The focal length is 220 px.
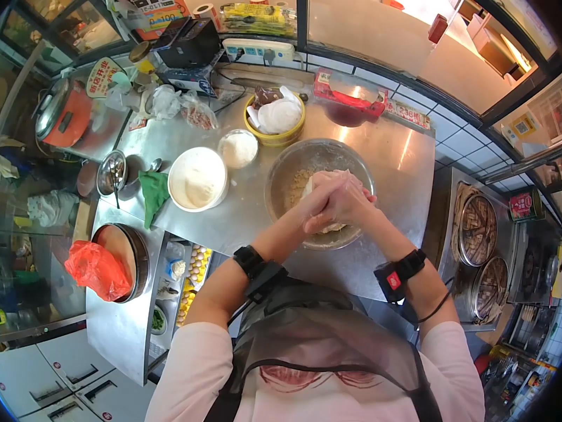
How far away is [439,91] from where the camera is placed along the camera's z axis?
0.44 meters

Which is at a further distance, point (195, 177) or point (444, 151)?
point (444, 151)

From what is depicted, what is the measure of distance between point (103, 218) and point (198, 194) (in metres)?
0.48

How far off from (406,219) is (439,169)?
481 mm

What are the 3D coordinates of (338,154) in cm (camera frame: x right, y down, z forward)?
(15.4, -14.7, 54.4)

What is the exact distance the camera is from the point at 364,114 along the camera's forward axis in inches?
23.95

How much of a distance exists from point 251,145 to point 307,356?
1.755 feet

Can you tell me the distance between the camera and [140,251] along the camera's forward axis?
0.59m

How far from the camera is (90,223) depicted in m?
0.68

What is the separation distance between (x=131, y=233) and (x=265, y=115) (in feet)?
1.89

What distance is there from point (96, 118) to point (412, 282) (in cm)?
130.5

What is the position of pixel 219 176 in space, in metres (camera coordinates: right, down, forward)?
(-0.181, -0.103, 0.614)

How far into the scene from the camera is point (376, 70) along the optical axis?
488 millimetres

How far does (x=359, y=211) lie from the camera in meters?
0.34

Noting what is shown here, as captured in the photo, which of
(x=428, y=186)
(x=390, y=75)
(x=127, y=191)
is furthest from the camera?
(x=127, y=191)

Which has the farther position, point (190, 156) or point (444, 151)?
point (444, 151)

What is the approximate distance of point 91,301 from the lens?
0.63 m

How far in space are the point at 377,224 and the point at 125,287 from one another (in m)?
0.78

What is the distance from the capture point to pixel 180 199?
0.56 meters

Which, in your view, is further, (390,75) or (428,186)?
(428,186)

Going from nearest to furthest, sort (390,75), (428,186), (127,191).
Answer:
(390,75), (428,186), (127,191)

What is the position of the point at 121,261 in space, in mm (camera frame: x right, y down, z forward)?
(-561, 183, 599)

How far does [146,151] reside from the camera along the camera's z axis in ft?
2.17
